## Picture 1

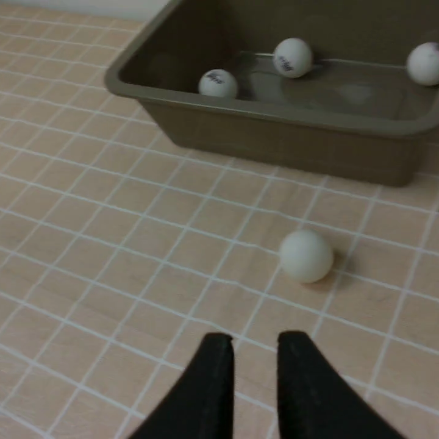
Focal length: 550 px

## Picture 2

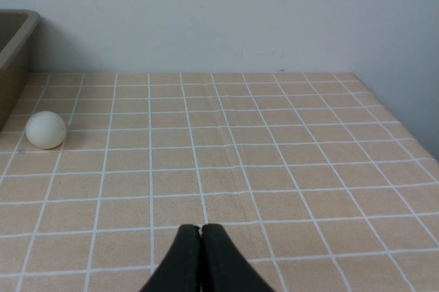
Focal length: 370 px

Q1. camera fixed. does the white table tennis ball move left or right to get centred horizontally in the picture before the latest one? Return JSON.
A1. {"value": "left"}

